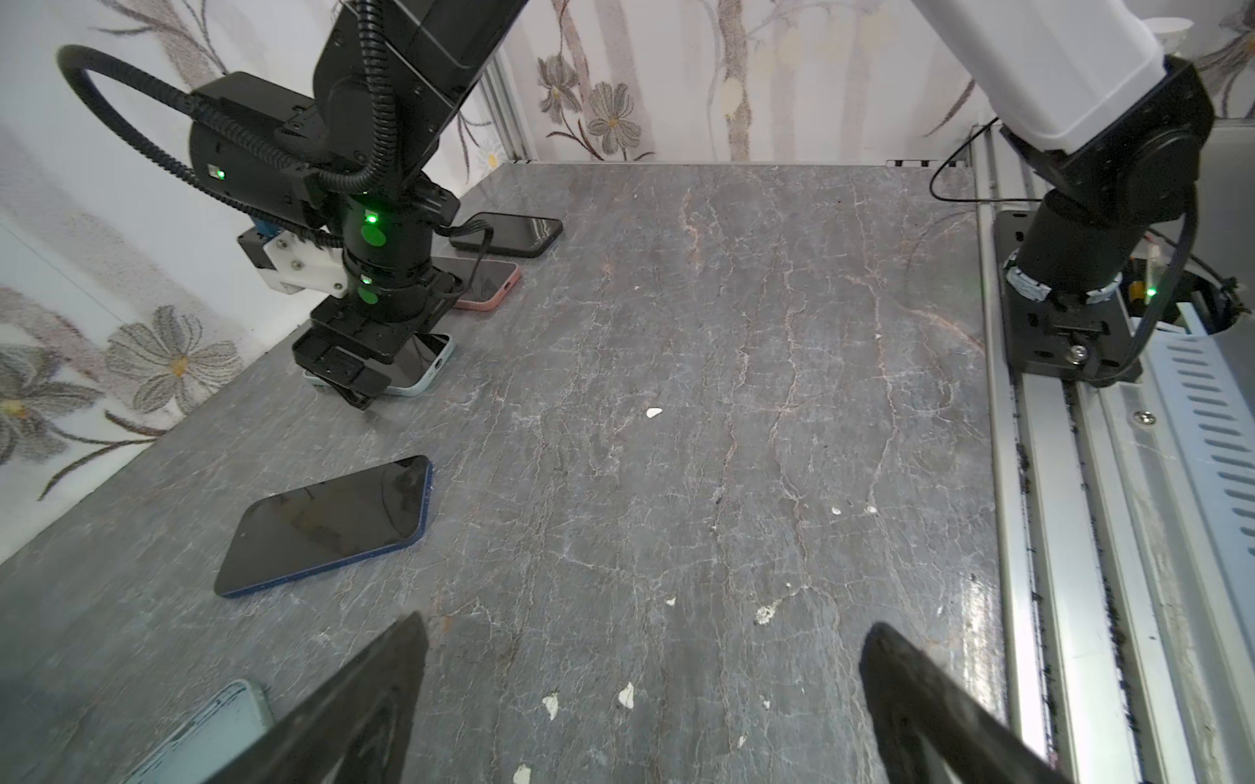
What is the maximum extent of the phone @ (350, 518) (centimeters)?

15.1 centimeters or so.

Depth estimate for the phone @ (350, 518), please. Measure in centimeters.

32.4 centimeters or so.

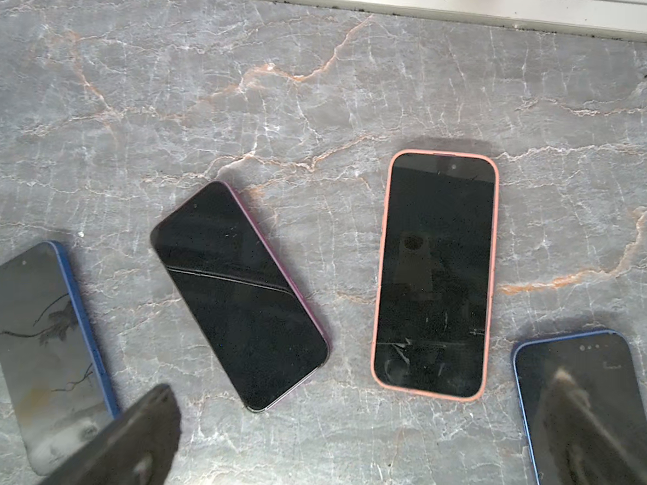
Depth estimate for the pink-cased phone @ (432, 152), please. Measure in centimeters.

25.8 centimeters or so.

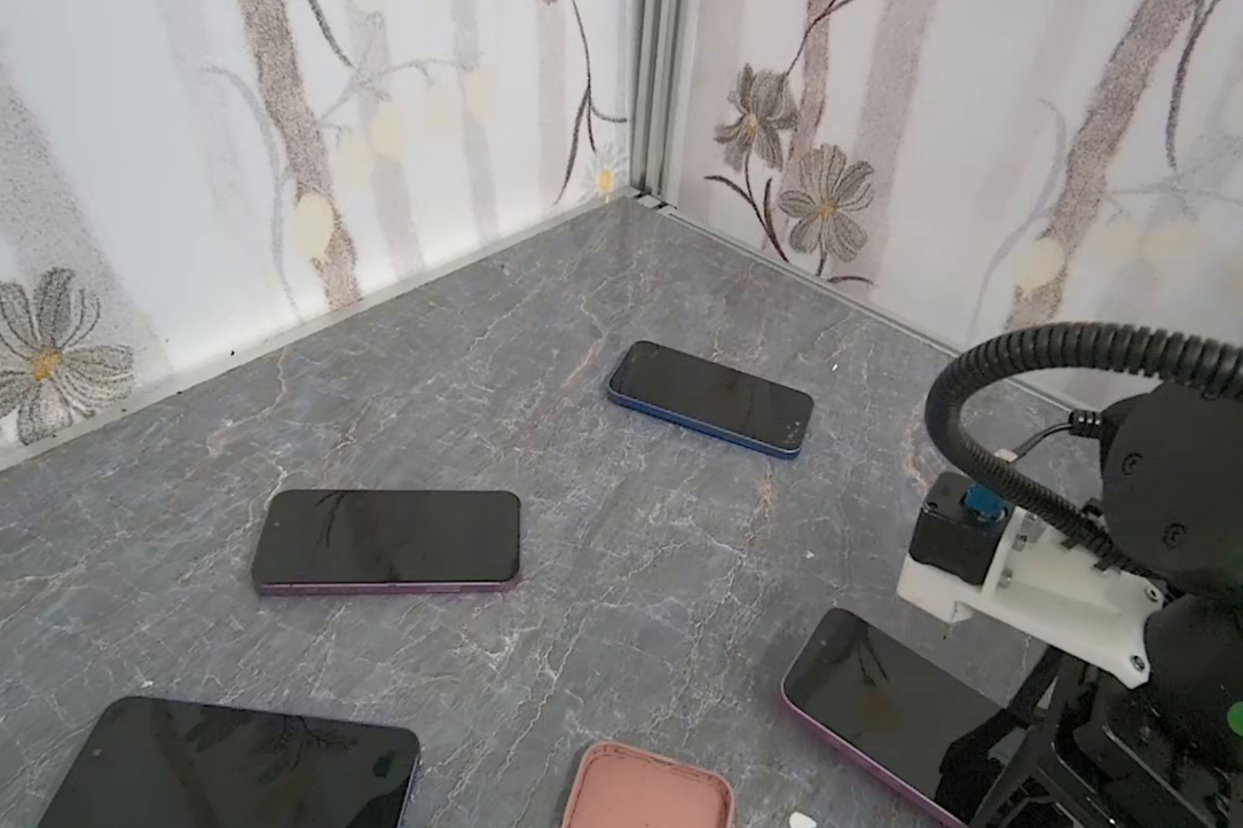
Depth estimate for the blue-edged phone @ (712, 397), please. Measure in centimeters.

56.4 centimeters or so.

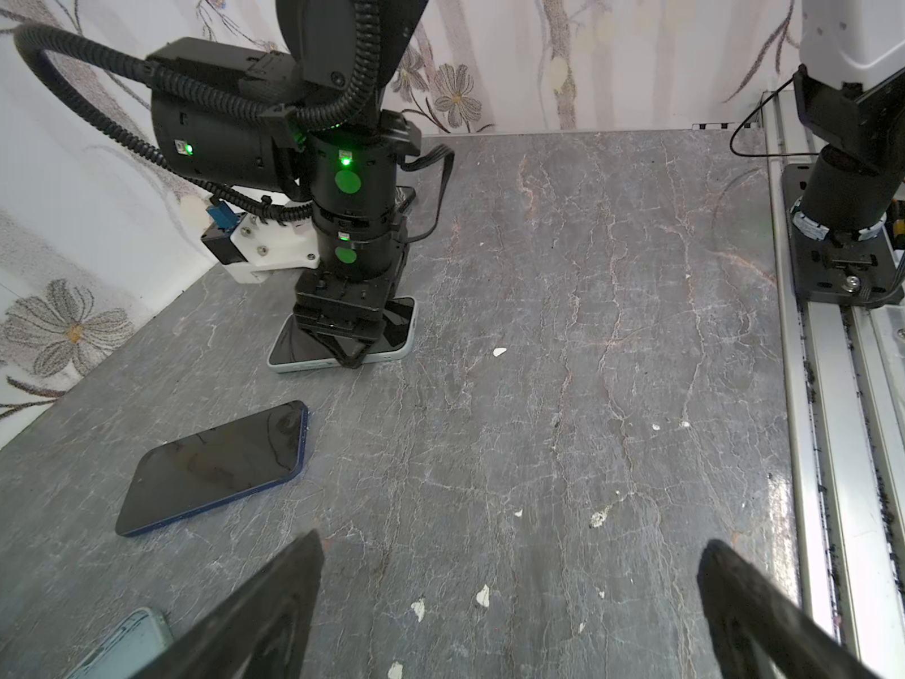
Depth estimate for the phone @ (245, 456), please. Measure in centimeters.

31.9 centimeters or so.

